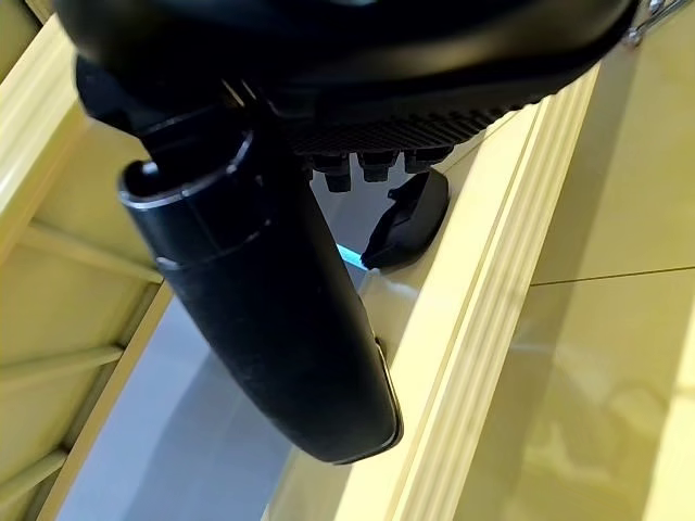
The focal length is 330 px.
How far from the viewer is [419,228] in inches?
17.22

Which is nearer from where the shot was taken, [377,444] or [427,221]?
[377,444]

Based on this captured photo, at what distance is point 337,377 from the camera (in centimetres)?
7.1

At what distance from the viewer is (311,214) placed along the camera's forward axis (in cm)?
6.1

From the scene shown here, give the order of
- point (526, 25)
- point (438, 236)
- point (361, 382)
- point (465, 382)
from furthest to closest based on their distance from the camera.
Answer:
point (438, 236) → point (465, 382) → point (361, 382) → point (526, 25)

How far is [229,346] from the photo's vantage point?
2.47 inches

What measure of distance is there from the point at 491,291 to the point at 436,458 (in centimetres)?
14.1

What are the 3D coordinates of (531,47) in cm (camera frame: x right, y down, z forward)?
(2.6, -3.1, 4.5)

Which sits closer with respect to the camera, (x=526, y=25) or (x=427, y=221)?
(x=526, y=25)

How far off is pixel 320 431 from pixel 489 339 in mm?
233

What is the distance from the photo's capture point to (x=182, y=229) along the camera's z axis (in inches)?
2.04

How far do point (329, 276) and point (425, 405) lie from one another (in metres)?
0.23

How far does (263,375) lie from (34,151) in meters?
0.28

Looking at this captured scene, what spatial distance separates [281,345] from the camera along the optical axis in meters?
0.06

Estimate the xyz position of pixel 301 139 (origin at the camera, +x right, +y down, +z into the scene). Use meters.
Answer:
(-0.009, -0.026, 0.066)

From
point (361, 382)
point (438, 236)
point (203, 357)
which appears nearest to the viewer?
point (361, 382)

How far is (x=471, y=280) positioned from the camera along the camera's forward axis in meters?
0.28

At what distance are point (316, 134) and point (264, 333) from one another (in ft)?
0.13

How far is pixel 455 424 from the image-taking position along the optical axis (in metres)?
0.25

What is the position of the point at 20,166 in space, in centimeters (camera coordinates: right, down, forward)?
(-22.6, -7.2, 22.3)

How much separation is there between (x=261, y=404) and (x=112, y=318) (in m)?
0.49

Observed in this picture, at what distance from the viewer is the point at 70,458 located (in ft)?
1.59
